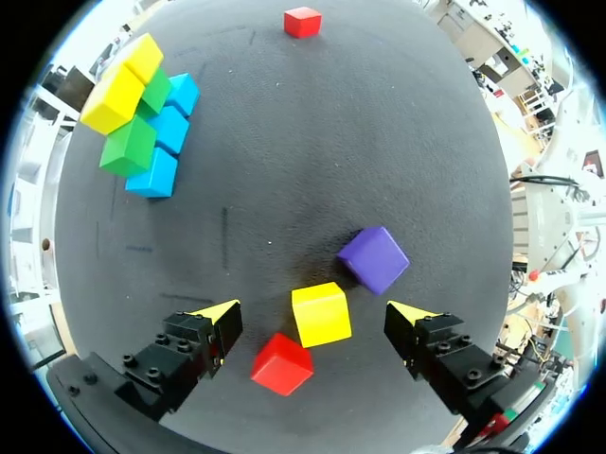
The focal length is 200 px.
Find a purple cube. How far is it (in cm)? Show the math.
Pixel: (373, 259)
Endpoints: (356, 277), (394, 239)
Size in the image = √((394 − 356)² + (277 − 239)²) = 54 px
Physical size ≈ 3.1 cm
Depth = focal length × physical size / size in the image = 200 × 3.1 / 54 = 11.5 cm
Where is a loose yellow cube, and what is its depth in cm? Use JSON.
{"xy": [320, 315], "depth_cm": 10.4}
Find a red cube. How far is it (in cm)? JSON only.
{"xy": [281, 363], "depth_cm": 10.2}
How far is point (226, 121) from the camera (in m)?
0.13
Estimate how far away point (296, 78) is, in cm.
13.8
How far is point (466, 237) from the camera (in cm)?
14.8
